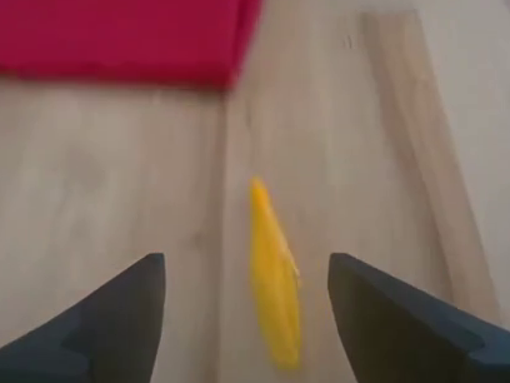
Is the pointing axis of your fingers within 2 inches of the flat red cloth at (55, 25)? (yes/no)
no
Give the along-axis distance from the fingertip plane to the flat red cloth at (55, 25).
Around 142 millimeters to go.
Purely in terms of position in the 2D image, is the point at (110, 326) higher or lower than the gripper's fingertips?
In the 2D image, the point at (110, 326) appears lower than the gripper's fingertips.
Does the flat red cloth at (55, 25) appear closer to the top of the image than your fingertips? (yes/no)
Yes.
